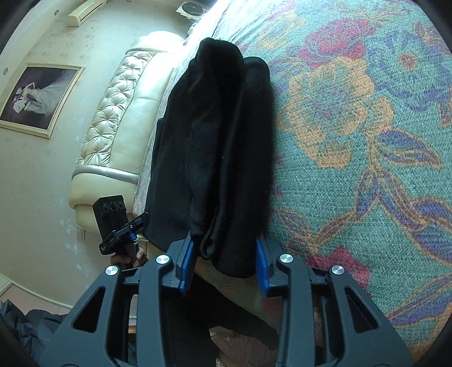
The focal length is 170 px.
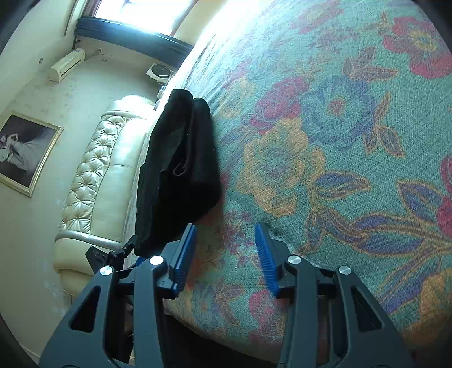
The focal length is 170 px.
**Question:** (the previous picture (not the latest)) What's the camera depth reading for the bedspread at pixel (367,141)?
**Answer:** The distance between the lens and the bedspread at pixel (367,141) is 6.5cm.

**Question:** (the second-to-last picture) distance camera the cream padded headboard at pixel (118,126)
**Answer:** The cream padded headboard at pixel (118,126) appears at a camera distance of 112.0cm.

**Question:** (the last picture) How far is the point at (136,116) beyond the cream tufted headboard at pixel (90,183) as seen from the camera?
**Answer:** Compared with the cream tufted headboard at pixel (90,183), the point at (136,116) is farther from the lens by 44.2cm.

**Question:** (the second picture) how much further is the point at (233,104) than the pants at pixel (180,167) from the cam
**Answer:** Measured from the camera, the point at (233,104) sits behind the pants at pixel (180,167) by 4.3cm.

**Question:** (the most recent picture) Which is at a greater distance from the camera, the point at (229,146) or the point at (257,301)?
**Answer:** Between the point at (257,301) and the point at (229,146), the one that lies farther from the camera is the point at (229,146).

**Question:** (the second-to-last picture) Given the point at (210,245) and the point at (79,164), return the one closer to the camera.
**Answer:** Comparing the point at (210,245) with the point at (79,164), the nearer to the camera is the point at (210,245).

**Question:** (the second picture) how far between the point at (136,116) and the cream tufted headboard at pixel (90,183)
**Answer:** Taking depth into account, the point at (136,116) and the cream tufted headboard at pixel (90,183) are 84.3cm apart.

